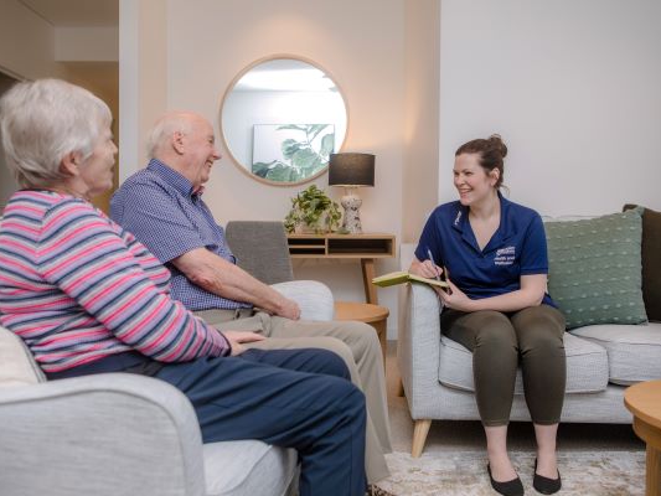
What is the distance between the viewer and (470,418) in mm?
2233

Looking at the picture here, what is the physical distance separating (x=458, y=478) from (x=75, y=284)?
145cm

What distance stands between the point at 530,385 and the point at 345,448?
97cm

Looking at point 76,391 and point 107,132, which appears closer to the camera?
point 76,391

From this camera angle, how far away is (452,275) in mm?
2369

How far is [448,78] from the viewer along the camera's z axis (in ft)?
10.4

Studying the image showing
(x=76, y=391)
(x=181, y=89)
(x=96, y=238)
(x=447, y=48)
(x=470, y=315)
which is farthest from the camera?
(x=181, y=89)

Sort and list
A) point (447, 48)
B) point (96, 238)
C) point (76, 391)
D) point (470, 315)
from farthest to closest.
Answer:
point (447, 48) → point (470, 315) → point (96, 238) → point (76, 391)

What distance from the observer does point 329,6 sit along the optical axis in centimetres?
450

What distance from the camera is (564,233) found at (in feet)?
8.70

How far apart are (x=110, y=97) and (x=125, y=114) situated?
14.5 ft

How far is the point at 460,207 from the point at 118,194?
1.29 metres

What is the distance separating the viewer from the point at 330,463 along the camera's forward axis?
3.98 ft

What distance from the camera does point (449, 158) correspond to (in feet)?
10.5

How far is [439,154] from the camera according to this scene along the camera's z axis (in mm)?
3218

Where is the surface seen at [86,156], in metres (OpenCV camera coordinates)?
(-0.46, -0.17, 1.17)

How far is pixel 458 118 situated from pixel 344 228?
51.3 inches

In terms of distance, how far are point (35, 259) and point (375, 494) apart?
1.07m

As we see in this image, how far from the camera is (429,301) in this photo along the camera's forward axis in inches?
86.6

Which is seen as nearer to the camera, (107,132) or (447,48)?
(107,132)

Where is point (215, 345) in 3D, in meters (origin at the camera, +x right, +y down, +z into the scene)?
(-0.24, 0.20, 1.30)

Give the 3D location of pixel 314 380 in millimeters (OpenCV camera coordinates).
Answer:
(-32, 263, 1250)

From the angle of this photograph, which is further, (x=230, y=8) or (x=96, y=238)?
(x=230, y=8)
